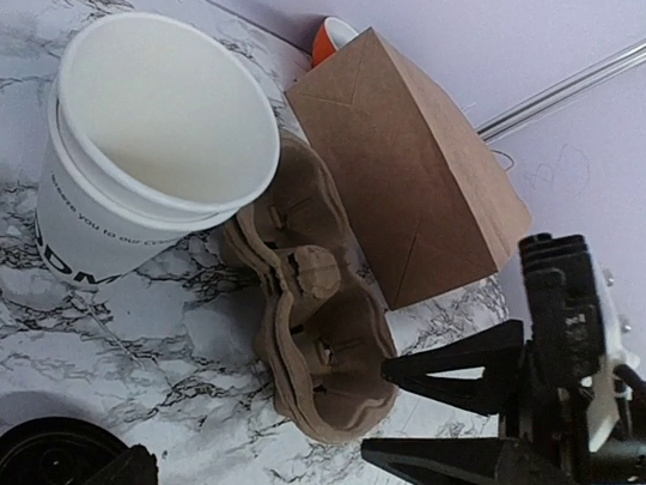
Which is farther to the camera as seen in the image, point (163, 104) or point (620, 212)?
point (620, 212)

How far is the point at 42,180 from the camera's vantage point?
0.444ft

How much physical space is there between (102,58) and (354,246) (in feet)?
1.01

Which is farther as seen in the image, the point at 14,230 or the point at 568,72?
the point at 568,72

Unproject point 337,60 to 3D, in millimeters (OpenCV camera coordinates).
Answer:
(15, -181, 375)

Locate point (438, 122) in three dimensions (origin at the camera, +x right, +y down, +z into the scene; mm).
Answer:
(114, -119, 379)

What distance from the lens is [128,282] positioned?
8.57 inches

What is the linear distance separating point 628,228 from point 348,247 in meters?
0.64

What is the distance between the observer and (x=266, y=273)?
9.11 inches

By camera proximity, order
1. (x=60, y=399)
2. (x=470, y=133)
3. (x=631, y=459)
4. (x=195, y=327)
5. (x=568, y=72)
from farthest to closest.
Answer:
(x=568, y=72), (x=470, y=133), (x=195, y=327), (x=60, y=399), (x=631, y=459)

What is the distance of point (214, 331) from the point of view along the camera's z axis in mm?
248

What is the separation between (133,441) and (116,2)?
347 millimetres

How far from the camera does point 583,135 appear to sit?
0.68 m

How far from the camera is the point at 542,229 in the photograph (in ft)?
2.38

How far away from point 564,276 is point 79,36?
176 millimetres

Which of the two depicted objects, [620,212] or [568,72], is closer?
[620,212]

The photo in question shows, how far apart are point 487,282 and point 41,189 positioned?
0.65 m

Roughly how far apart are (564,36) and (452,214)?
0.51 m

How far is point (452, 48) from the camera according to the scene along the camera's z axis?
0.58 meters

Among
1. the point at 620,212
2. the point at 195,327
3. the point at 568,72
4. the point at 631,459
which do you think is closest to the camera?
the point at 631,459

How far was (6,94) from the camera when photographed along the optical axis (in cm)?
19.1

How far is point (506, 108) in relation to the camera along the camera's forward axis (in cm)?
75.8

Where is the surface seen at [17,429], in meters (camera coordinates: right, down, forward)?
(-0.133, 0.079, 0.127)
